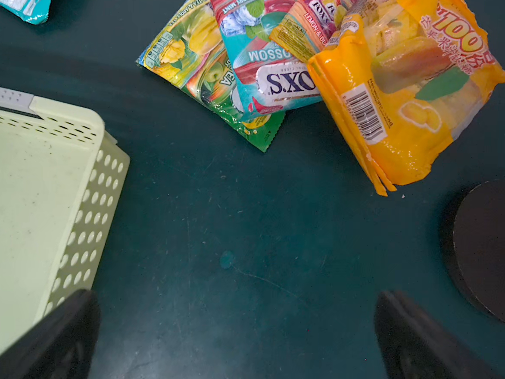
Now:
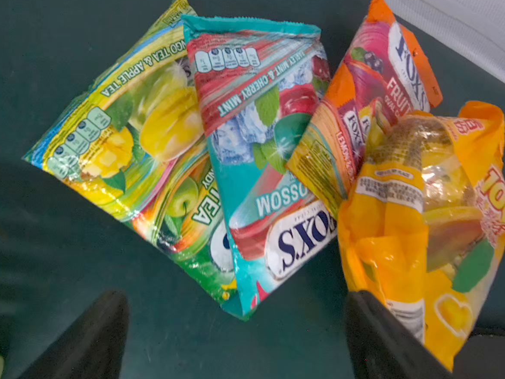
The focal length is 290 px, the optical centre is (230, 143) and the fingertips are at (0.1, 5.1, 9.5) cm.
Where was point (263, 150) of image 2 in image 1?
[252, 29]
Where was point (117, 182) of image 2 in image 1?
[177, 65]
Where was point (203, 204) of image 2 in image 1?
[226, 75]
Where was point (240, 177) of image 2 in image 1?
[237, 41]
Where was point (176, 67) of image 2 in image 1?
[206, 7]
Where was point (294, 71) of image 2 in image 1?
out of view
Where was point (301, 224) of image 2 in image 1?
[288, 74]
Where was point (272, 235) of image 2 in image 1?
[262, 72]
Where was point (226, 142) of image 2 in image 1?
[228, 25]
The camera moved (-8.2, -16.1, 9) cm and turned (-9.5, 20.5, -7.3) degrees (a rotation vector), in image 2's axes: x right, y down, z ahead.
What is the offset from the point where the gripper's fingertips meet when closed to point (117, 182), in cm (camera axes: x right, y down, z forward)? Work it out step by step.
Match in image 1: (177, 65)
Lens distortion: small
Without the rotation = (177, 65) rotated by (9.5, -20.5, 7.3) degrees = (65, -21)
Parallax in y = -21 − 182 = -203 px
Pixels from centre = -21 − 143 = -164 px
Depth = (focal length × move down − pixels from centre × move ahead) / parallax = (290 × (-16.1) − (-164) × 9) / (-203) = (-4669 − (-1476)) / (-203) = -3193 / (-203) = 15.7 cm
Right of the camera = (x − centre x) × depth / focal length = (117 − 230) × 15.7 / 290 = -6.1 cm
Down from the camera = (y − centre y) × depth / focal length = (182 − 143) × 15.7 / 290 = 2.1 cm
Offset = (right, down, depth) − fingertips = (-6.1, 2.1, 15.7) − (0.1, 5.1, 9.5) = (-6.2, -3.0, 6.2) cm
Between the fingers? no
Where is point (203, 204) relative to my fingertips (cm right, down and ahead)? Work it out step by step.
Match in image 1: (226, 75)
Lens distortion: small
Without the rotation = (226, 75) rotated by (9.5, -20.5, 7.3) degrees = (127, 7)
Parallax in y = 7 − 204 = -197 px
Pixels from centre = 7 − 143 = -136 px
Depth = (focal length × move down − pixels from centre × move ahead) / parallax = (290 × (-16.1) − (-136) × 9) / (-197) = (-4669 − (-1224)) / (-197) = -3445 / (-197) = 17.5 cm
Right of the camera ≈ -1.6 cm
Down from the camera ≈ 3.4 cm
Offset = (right, down, depth) − fingertips = (-1.6, 3.4, 17.5) − (0.1, 5.1, 9.5) = (-1.7, -1.7, 8.0) cm
Between the fingers? no
